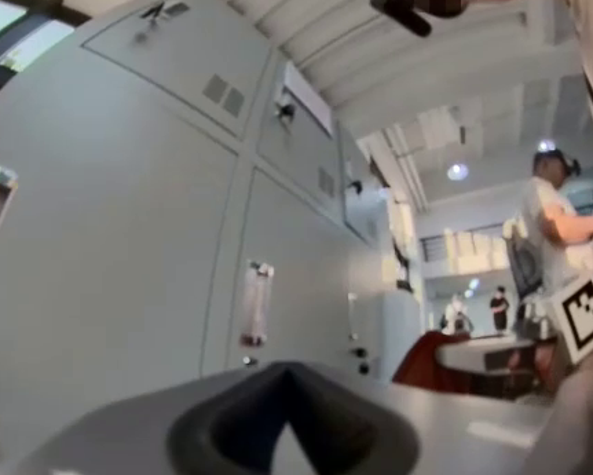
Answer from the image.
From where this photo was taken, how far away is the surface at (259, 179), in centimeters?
31.4

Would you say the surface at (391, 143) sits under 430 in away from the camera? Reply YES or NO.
YES

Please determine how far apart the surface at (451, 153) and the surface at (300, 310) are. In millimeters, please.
7114

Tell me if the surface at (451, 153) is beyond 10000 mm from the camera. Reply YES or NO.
NO

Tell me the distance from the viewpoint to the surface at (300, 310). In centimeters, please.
31.9

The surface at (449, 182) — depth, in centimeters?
618.1

